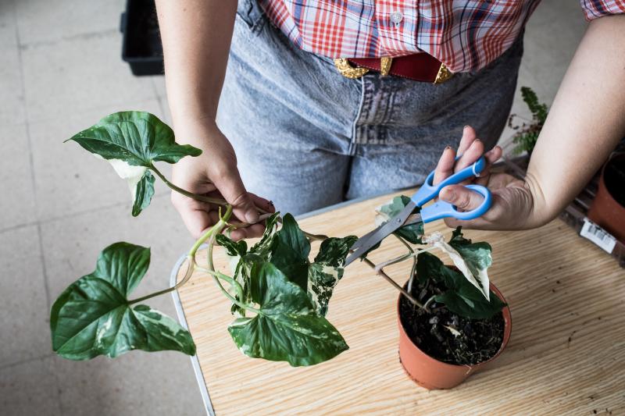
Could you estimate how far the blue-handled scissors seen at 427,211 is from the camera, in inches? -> About 36.6 inches from the camera.
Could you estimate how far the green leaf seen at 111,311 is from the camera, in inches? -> About 27.3 inches from the camera.
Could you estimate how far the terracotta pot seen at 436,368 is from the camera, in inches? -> About 33.5 inches from the camera.
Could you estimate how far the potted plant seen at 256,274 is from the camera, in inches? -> About 28.6 inches from the camera.
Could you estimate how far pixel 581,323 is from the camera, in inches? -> About 38.2 inches from the camera.
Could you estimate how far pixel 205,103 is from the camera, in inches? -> About 35.7 inches from the camera.
